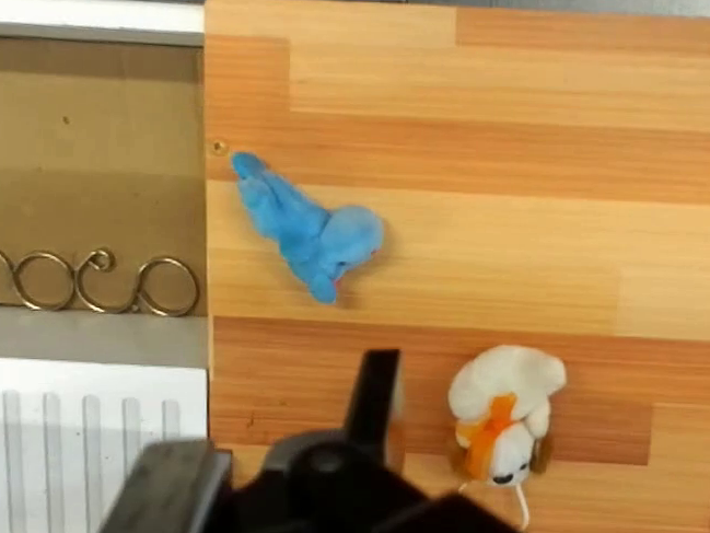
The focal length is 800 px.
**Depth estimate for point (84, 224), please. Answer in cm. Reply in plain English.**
Roughly 48.8 centimeters.

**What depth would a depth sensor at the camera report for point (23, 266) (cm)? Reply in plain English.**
The camera is 49.8 centimeters from point (23, 266).

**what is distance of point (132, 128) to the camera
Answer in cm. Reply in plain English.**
47.1 centimeters.

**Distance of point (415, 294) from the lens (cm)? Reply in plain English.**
36.6 centimeters.

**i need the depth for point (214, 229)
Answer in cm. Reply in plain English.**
It's 37.5 centimeters away.

